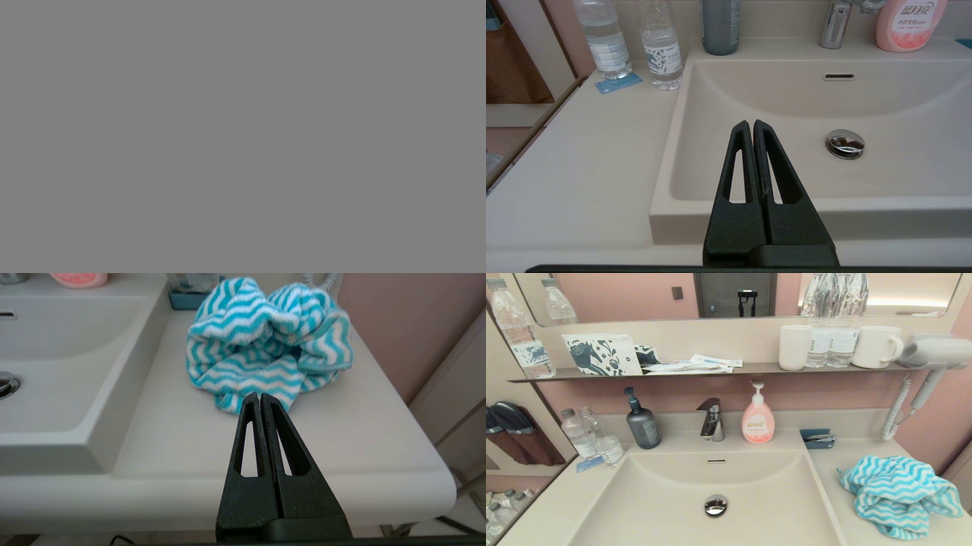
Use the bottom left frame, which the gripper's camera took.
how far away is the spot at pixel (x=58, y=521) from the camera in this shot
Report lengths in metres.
0.278
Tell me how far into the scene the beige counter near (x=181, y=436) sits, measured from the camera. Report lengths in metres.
0.313
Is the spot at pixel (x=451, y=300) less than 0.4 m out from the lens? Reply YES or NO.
NO.
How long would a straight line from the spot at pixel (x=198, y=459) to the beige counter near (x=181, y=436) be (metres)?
0.043
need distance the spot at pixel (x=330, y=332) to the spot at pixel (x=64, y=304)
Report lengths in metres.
0.454
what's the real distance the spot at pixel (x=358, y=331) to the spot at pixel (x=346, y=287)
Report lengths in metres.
0.119
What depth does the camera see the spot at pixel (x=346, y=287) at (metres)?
0.525
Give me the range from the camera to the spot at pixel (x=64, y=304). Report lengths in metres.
0.428
